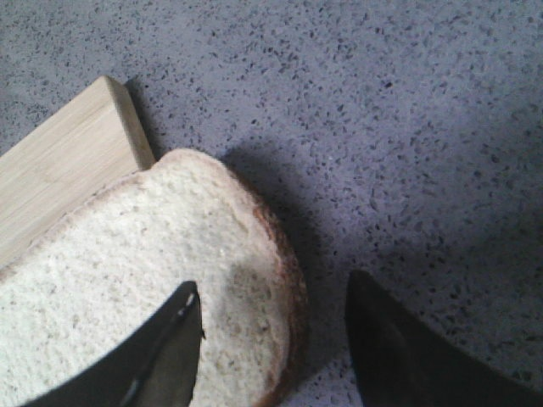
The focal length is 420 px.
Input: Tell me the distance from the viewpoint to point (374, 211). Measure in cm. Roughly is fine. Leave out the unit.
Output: 16
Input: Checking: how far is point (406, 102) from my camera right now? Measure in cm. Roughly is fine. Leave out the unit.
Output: 16
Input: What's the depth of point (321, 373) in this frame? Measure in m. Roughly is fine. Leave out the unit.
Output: 0.15
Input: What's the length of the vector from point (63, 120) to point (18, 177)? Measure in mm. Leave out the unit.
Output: 39
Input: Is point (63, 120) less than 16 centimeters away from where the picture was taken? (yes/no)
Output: no
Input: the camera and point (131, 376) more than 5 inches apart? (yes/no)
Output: no
